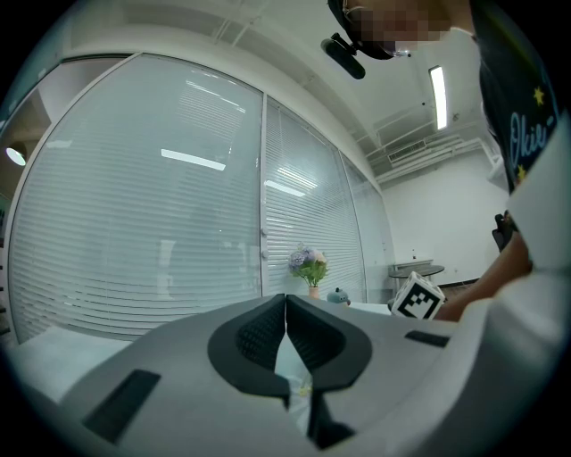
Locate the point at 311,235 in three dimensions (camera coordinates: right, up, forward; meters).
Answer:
(0.156, -0.039, 0.786)

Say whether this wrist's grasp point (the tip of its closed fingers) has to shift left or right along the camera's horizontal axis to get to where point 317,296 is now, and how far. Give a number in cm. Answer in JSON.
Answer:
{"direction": "right", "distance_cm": 13.1}

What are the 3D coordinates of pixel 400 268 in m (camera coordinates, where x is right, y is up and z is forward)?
(2.260, -0.782, 2.127)

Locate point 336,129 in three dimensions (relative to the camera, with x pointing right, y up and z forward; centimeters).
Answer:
(80.1, 154.9, 175.3)

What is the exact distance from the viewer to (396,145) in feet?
7.333

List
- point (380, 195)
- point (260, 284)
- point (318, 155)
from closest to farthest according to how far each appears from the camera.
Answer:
point (260, 284) < point (318, 155) < point (380, 195)

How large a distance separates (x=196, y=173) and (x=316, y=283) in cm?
68.0

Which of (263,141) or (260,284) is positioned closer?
(260,284)

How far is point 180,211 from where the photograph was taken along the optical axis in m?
0.393

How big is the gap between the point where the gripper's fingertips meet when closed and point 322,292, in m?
0.744

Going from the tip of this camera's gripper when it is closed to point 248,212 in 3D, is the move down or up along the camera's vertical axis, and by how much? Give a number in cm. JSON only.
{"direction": "up", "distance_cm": 12.1}

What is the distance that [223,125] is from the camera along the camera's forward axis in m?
0.559

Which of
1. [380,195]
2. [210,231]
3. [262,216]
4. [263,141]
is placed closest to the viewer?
[210,231]

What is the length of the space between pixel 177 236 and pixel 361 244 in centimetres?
145.1

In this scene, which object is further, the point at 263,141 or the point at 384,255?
the point at 384,255

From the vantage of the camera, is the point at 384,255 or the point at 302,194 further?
the point at 384,255

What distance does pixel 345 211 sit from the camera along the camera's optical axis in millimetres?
1174

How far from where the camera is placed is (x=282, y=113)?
943 mm

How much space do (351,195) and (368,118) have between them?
2011mm

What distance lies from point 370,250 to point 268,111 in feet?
5.626

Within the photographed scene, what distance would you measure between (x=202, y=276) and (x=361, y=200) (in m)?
1.802

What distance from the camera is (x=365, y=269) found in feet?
3.981

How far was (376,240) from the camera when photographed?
64.97 inches

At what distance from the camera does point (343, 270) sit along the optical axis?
3.100 feet

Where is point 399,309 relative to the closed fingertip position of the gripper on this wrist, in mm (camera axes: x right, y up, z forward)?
(168, -71, 42)

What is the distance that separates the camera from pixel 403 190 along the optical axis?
2.308m

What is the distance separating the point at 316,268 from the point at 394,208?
2.966 m
